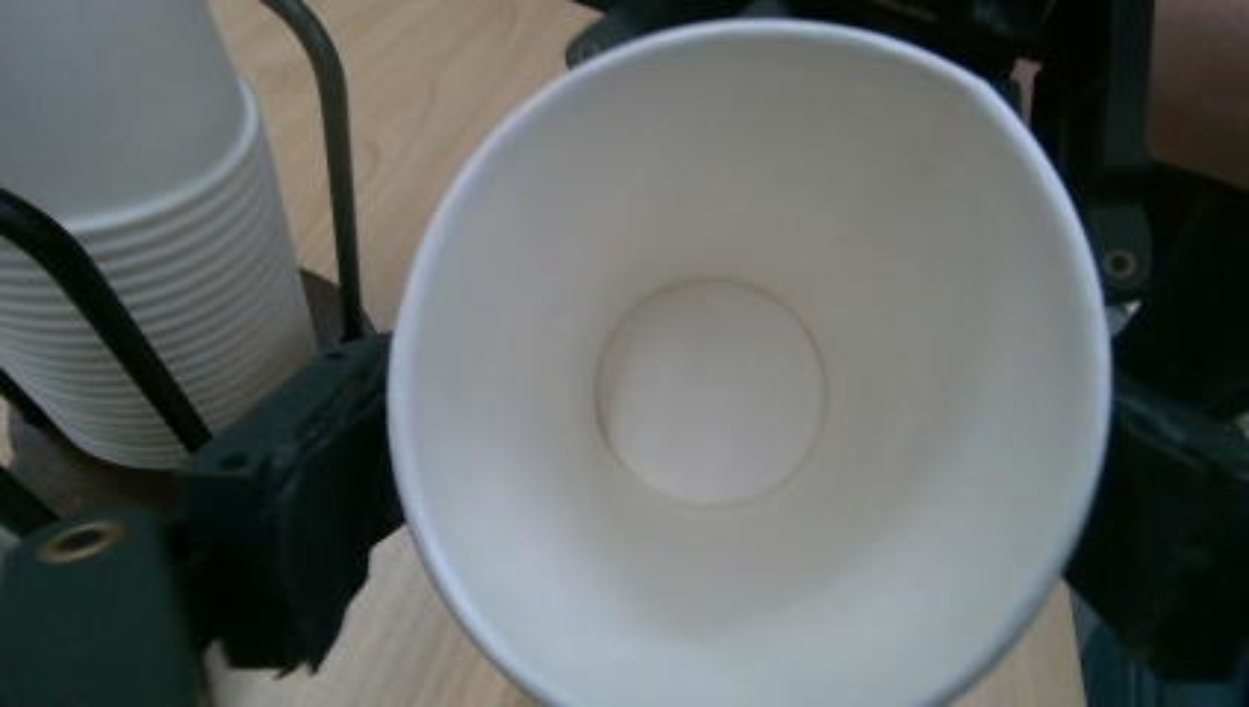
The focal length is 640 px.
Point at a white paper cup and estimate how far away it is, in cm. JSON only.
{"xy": [752, 369], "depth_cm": 12.0}
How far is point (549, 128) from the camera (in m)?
0.074
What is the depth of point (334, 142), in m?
0.166
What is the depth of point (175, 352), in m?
0.158
